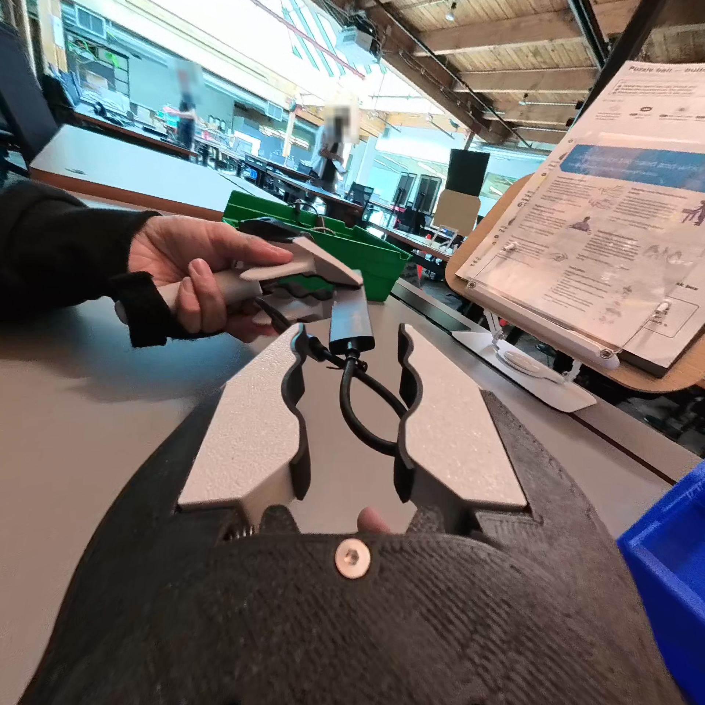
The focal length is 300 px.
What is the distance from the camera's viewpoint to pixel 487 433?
0.077 meters

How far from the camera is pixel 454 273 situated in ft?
1.637

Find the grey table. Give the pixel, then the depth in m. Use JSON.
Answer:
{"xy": [76, 419], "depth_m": 0.180}

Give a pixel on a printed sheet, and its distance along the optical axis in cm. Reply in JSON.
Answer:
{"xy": [610, 228], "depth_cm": 39.8}

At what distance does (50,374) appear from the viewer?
20.1 centimetres

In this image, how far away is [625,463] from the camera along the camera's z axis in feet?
1.158

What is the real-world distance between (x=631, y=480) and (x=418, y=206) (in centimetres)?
298.2

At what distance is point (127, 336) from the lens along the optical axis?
260 mm

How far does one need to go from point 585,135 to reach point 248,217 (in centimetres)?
57.7

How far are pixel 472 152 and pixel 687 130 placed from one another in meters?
1.659

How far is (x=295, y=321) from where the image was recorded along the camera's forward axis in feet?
0.715

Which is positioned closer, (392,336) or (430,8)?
(392,336)

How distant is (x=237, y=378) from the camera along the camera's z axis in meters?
0.096

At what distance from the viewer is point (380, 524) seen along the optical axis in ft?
0.588

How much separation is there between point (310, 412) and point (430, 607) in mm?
215

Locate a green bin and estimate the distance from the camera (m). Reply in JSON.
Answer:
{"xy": [366, 248], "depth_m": 0.490}

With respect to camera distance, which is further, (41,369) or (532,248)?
(532,248)

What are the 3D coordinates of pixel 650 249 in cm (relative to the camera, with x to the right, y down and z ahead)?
(37.1, -12.8, 36.8)

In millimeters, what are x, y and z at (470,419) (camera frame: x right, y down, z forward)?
(33, 18, 81)

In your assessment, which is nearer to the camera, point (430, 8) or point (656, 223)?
point (656, 223)

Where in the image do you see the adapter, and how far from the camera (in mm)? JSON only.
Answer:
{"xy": [349, 318], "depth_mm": 157}
